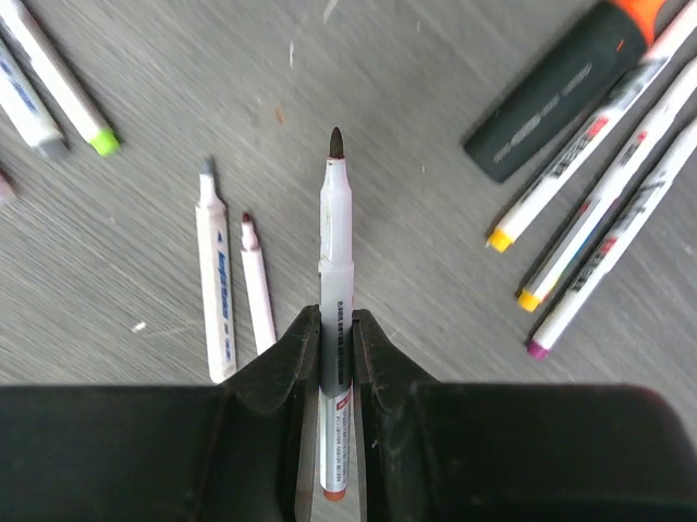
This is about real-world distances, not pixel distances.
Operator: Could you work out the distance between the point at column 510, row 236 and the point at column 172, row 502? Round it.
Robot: 18 centimetres
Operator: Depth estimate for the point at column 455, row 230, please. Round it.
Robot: 20 centimetres
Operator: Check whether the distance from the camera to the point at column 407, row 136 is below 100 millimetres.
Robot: nope
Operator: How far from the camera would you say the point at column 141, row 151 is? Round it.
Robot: 18 centimetres
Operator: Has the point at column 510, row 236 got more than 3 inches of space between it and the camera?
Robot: yep
